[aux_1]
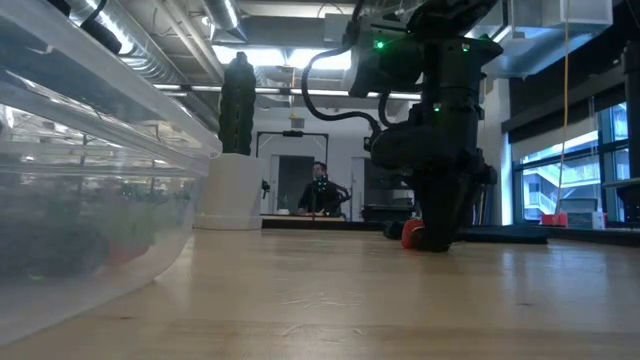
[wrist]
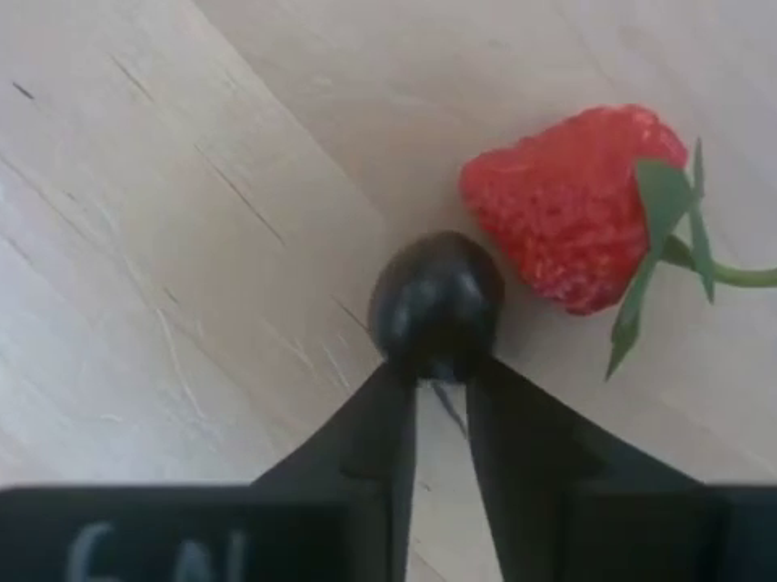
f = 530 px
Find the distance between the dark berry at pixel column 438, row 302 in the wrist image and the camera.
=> 3.4 in
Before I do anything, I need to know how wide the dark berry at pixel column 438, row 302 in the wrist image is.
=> 0.9 in
